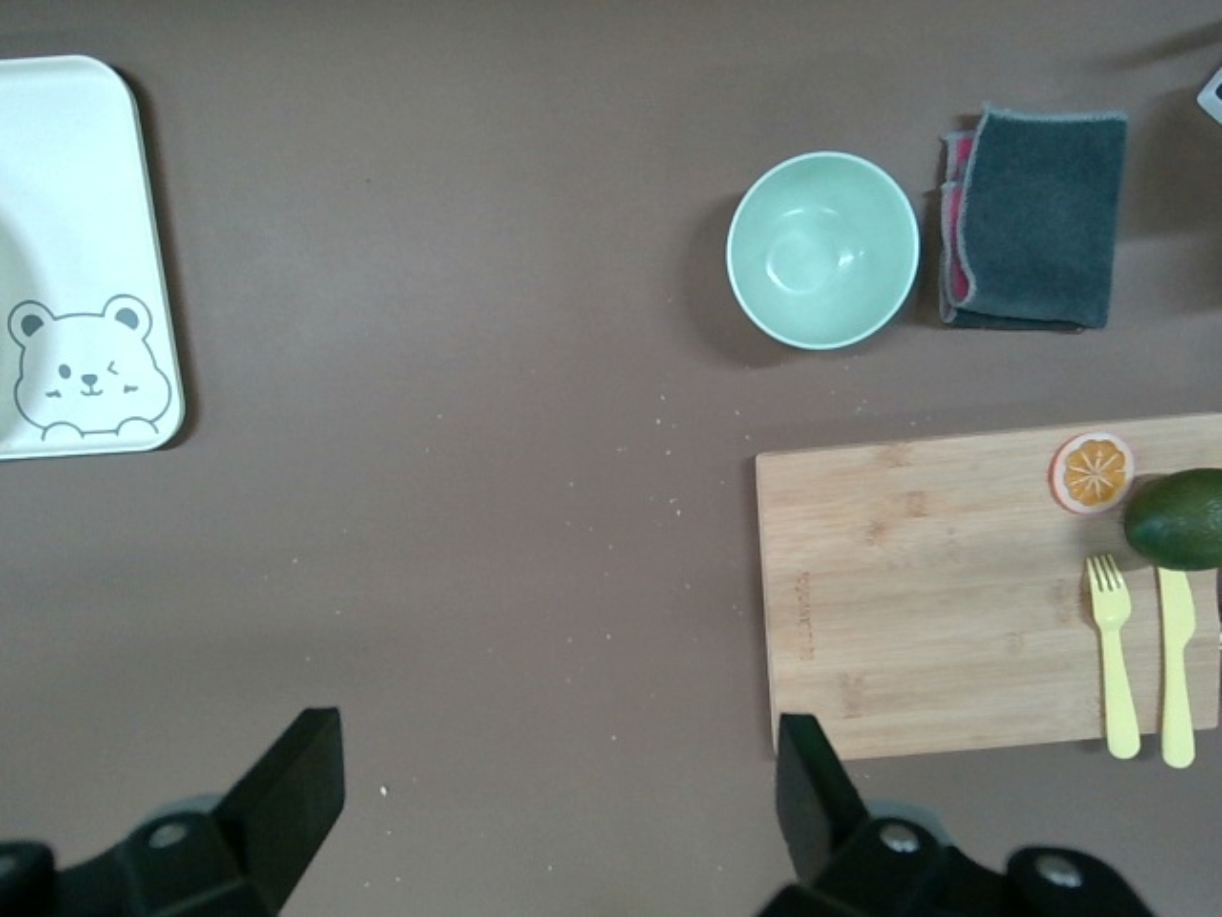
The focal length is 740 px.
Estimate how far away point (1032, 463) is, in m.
0.518
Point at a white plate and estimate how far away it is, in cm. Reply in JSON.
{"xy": [90, 383], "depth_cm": 53.4}
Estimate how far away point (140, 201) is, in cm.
51.0
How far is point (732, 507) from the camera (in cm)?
54.1
